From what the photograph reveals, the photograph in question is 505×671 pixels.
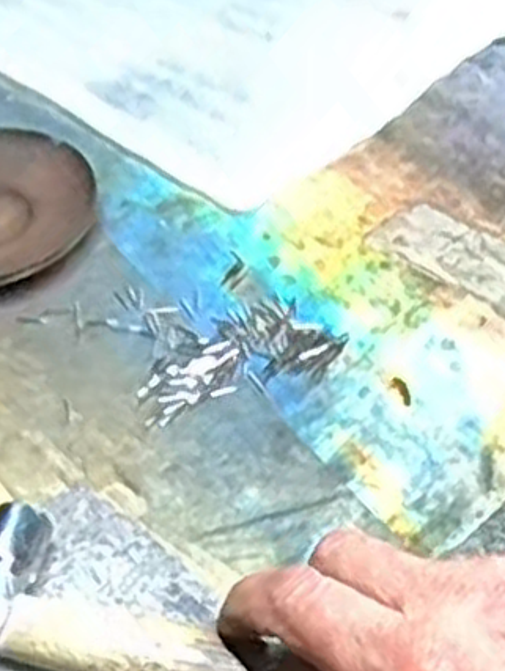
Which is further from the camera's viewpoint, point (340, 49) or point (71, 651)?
point (340, 49)

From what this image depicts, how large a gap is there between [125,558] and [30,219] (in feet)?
0.812

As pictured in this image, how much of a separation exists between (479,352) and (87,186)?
0.215 metres

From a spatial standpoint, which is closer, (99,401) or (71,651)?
(71,651)

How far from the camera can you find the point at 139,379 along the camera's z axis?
465 mm

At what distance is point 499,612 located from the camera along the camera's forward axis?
24.2 centimetres

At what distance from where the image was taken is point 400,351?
466mm

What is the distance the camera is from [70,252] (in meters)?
0.518

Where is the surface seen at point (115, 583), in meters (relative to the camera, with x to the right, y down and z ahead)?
(-0.042, 0.077, 0.322)

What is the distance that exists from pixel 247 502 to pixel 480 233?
7.69 inches

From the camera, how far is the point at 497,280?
0.496 metres

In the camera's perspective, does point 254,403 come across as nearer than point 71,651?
No

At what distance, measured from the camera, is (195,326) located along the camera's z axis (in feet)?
1.584

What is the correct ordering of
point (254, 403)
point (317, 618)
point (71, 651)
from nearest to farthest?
point (317, 618) < point (71, 651) < point (254, 403)

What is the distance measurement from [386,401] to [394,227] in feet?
0.374

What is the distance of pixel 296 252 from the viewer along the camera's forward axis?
0.514 metres

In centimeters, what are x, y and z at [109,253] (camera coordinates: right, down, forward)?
(-7.0, -4.0, 51.7)

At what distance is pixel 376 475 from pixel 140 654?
0.517 feet

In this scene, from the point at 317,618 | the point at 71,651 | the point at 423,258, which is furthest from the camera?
the point at 423,258

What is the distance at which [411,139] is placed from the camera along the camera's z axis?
1.887 feet

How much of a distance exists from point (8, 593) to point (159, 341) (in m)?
0.191

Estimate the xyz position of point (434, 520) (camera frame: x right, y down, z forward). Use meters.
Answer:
(0.071, 0.072, 0.403)

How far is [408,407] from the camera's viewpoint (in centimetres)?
44.3
